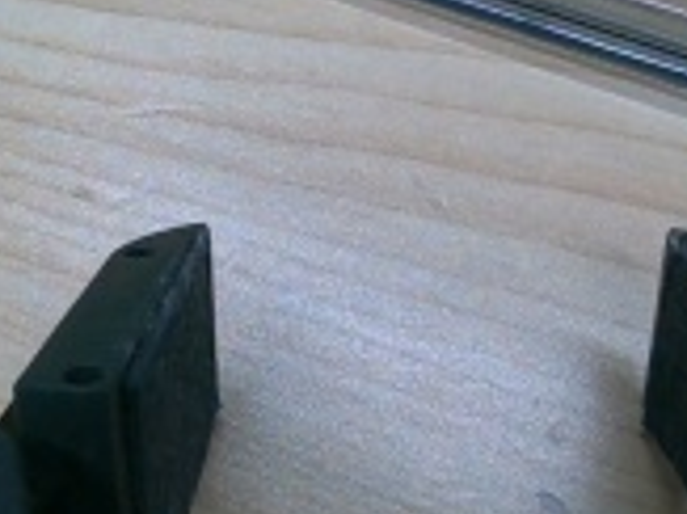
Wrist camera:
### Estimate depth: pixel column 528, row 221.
Approx. 12.0 cm.

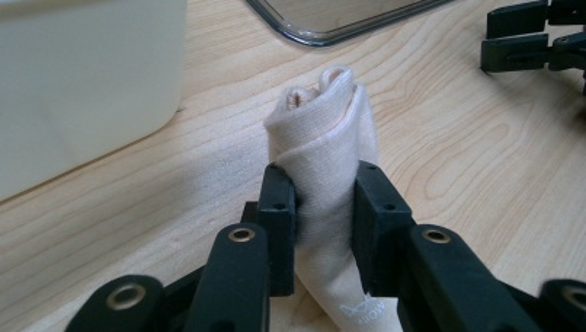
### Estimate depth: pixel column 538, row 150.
Approx. 21.8 cm.

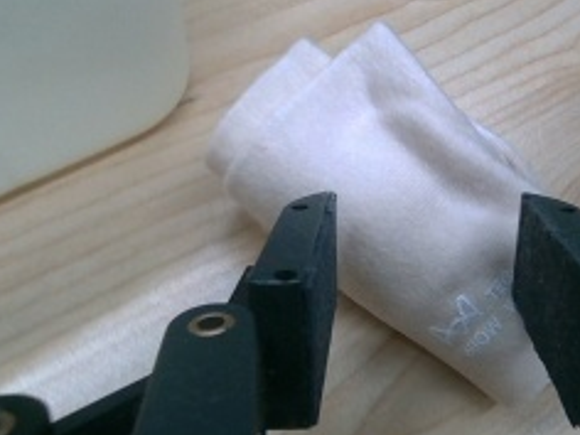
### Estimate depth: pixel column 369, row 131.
Approx. 10.8 cm.

